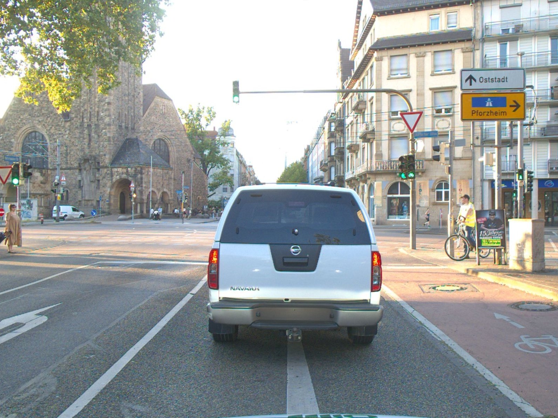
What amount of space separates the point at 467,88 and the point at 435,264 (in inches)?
164

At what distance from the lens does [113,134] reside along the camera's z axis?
77773 millimetres

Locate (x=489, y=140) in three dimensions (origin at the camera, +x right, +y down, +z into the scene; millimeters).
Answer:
(17916, -5516, 47150)

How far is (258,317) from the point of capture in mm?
5456

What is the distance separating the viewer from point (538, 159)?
45787mm

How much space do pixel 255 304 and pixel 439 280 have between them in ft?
22.9

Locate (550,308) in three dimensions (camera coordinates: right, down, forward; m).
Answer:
(3.93, 1.37, 8.01)

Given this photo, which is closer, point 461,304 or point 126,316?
point 126,316

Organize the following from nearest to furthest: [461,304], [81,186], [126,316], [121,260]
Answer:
1. [126,316]
2. [461,304]
3. [121,260]
4. [81,186]

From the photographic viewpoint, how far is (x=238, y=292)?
18.0 ft

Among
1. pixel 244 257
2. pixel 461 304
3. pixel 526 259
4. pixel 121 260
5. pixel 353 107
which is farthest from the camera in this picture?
pixel 353 107

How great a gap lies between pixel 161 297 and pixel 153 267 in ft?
14.5

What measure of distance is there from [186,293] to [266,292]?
4.73m

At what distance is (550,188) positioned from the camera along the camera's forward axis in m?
48.9

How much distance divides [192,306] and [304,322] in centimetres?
354

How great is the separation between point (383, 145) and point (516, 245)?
39.8 m

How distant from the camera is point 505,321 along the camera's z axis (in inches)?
288

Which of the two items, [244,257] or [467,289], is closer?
[244,257]

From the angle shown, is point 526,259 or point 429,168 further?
point 429,168

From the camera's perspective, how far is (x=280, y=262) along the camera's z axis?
5.43 meters

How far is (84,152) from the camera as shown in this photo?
78.8 m

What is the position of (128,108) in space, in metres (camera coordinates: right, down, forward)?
(-21.26, -13.56, 80.85)

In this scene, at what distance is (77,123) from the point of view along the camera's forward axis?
79.6 m
